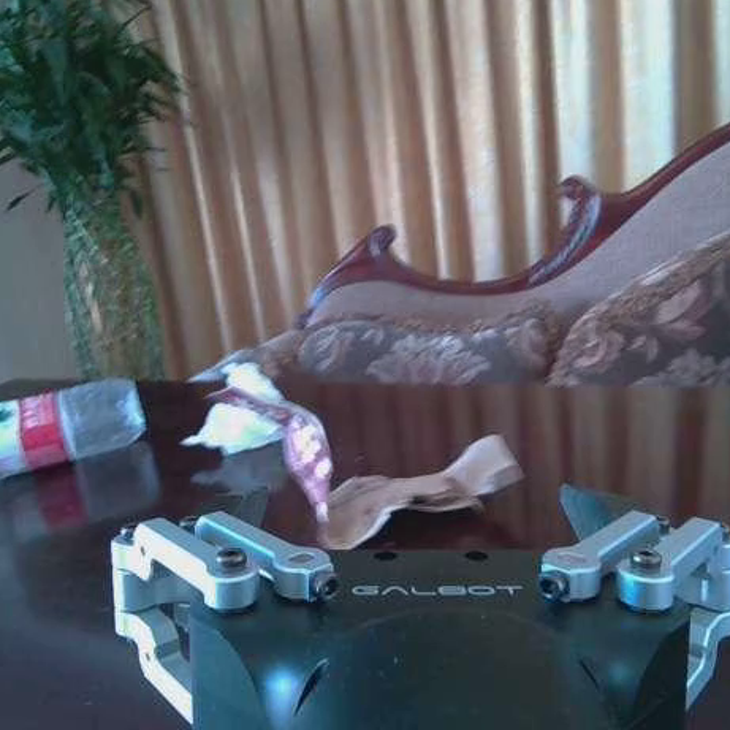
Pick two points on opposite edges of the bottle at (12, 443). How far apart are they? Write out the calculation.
True size ≈ 5.9 cm
Endpoints: (2, 403), (20, 472)
Apparent size = √((20 - 2)² + (472 - 403)²) = 71 px
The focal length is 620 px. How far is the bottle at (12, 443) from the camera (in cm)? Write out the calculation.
Distance from the camera = focal length · true size / apparent size = 620 · 5.9 / 71 = 51.5 cm
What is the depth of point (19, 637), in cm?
31.5
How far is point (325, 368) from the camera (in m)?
1.67
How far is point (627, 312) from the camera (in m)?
1.39
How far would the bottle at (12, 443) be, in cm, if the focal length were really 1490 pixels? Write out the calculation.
Distance from the camera = focal length · true size / apparent size = 1490 · 5.9 / 71 = 123.8 cm
